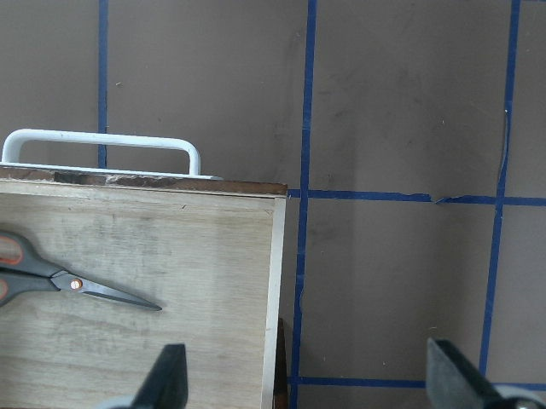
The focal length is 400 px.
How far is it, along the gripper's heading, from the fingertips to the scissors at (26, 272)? 0.19 m
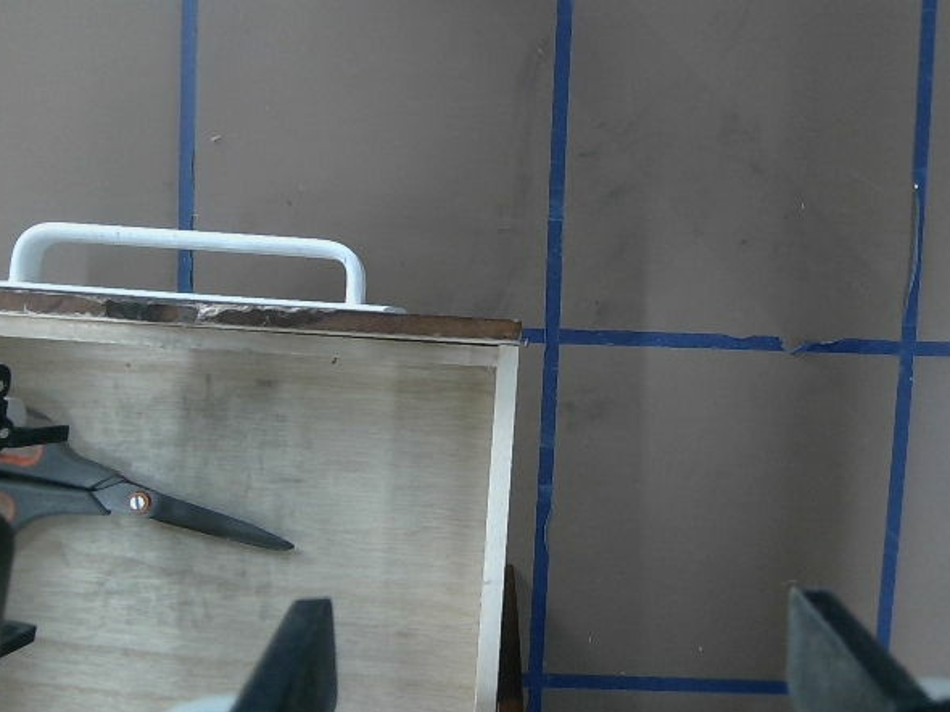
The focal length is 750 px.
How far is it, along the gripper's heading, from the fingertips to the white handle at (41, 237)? 0.20 m
